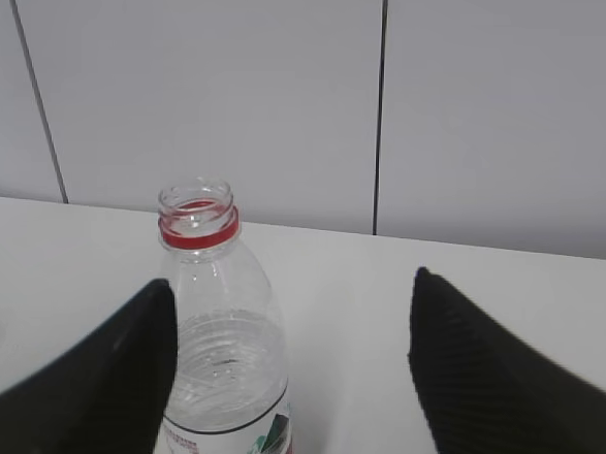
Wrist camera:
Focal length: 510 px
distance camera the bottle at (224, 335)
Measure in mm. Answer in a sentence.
The range from the camera to the bottle at (224, 335) is 210 millimetres.
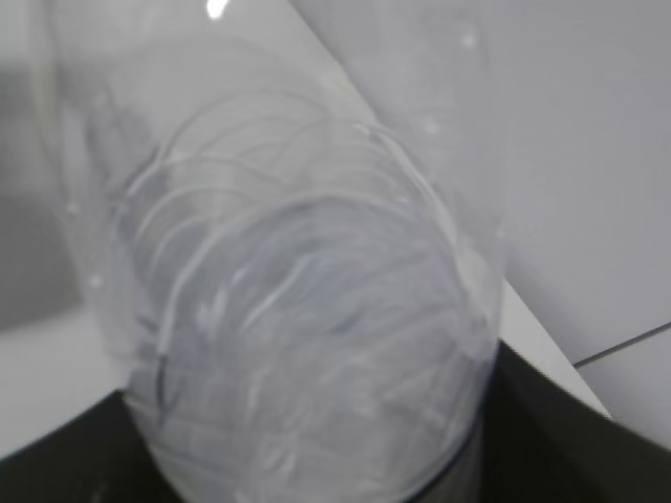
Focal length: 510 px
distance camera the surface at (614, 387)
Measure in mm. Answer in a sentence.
The range from the camera to the surface at (614, 387) is 361 millimetres.
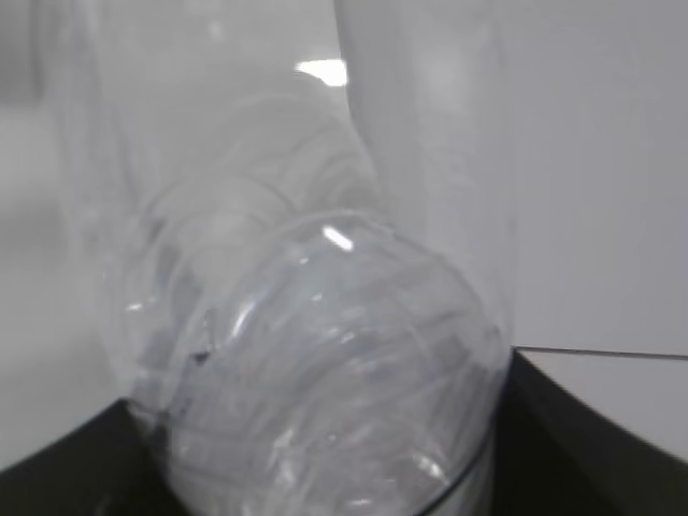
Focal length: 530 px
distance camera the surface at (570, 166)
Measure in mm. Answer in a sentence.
The range from the camera to the surface at (570, 166) is 304 millimetres.
